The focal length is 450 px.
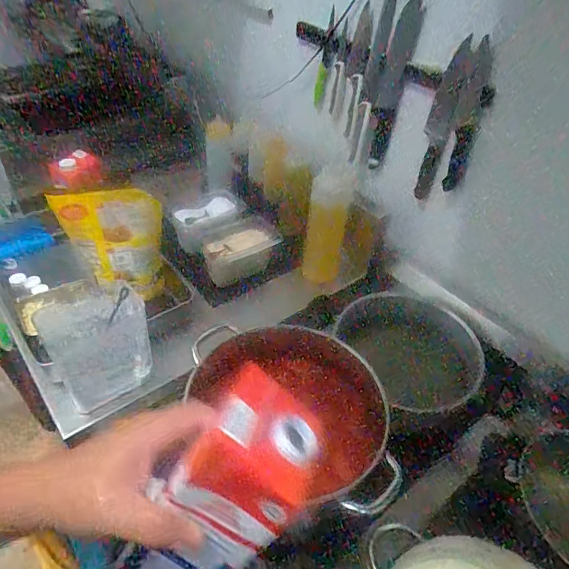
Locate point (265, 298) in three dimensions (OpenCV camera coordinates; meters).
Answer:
(-0.038, 0.028, 0.911)

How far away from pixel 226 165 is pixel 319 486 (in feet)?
2.610

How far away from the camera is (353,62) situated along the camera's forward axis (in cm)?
85.6

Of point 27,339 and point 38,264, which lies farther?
point 38,264

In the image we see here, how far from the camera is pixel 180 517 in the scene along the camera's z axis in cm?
30.8

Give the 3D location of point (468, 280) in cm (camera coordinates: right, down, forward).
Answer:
(37.3, -0.8, 90.9)

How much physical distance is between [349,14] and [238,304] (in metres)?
0.572

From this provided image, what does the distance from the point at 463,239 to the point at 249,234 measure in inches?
16.53

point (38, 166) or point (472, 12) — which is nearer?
point (472, 12)

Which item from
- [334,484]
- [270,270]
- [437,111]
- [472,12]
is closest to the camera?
[334,484]

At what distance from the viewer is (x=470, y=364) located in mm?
751

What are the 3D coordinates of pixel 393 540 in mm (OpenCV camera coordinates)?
(133, 310, 544)

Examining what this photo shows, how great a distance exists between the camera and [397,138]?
87.5 cm

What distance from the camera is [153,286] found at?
2.692 ft

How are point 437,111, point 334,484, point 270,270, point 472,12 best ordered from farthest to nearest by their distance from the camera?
point 270,270
point 437,111
point 472,12
point 334,484

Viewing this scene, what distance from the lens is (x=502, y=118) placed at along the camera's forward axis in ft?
2.396

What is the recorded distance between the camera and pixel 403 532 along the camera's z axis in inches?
21.52

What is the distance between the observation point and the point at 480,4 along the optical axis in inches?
25.93

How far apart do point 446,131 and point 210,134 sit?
19.19 inches

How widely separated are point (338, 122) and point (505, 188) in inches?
13.62

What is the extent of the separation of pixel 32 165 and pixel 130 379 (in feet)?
1.723

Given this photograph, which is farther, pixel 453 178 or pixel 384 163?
pixel 384 163

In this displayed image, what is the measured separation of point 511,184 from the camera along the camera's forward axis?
80.0cm
